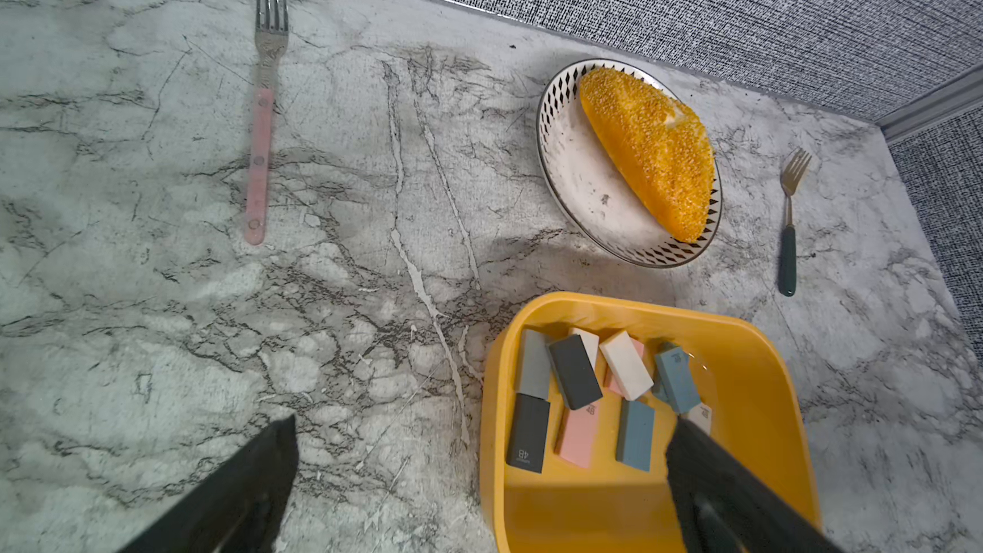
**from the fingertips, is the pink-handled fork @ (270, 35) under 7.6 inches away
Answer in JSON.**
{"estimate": false}

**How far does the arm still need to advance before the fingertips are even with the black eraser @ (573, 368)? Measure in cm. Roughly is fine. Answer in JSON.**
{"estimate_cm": 14}

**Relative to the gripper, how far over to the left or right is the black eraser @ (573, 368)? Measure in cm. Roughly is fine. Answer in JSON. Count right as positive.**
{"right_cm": 7}

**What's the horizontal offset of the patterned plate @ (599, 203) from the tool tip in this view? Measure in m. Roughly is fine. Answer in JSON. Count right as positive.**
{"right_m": 0.12}

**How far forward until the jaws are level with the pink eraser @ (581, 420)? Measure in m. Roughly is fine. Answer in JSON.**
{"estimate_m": 0.13}

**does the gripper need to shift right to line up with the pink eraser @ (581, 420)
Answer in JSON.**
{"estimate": true}

